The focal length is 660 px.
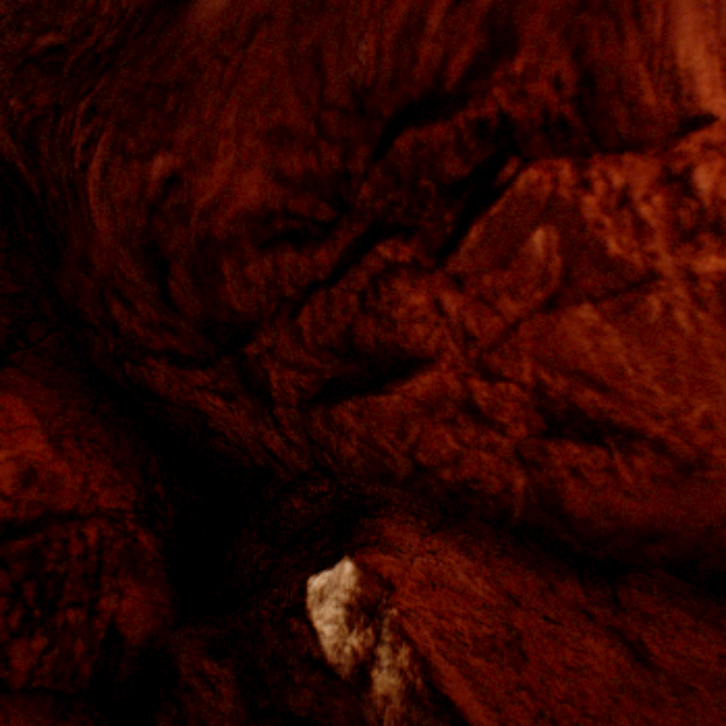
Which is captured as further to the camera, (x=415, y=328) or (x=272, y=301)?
(x=272, y=301)

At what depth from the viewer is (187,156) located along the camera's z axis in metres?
8.23

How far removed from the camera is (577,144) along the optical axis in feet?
19.0

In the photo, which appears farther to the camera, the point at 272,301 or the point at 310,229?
the point at 272,301

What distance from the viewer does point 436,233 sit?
6.60 meters

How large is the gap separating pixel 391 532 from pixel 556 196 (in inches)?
150

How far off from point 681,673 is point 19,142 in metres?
11.3

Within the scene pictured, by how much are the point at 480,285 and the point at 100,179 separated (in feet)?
19.1

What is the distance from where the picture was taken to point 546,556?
319 inches

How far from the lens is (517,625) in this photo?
6871mm

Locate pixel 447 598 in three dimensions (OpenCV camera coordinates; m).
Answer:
(0.83, 2.40, 6.76)

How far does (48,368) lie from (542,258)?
828 centimetres

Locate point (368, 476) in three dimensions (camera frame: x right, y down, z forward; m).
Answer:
(0.04, 1.49, 8.64)

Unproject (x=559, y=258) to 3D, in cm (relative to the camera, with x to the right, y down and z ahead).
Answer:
(170, -91, 610)

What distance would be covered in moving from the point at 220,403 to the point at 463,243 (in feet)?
15.5

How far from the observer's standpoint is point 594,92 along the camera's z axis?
18.8 feet

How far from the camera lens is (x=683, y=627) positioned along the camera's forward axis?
710 centimetres

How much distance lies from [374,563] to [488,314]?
8.90ft

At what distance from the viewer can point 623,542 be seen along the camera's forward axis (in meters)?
7.75

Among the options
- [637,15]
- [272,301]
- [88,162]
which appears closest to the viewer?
[637,15]

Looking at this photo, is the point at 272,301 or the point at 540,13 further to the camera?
the point at 272,301

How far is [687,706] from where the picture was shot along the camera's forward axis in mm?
6366

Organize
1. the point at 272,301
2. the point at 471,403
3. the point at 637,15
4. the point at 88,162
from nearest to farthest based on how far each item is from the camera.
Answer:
the point at 637,15 < the point at 471,403 < the point at 272,301 < the point at 88,162
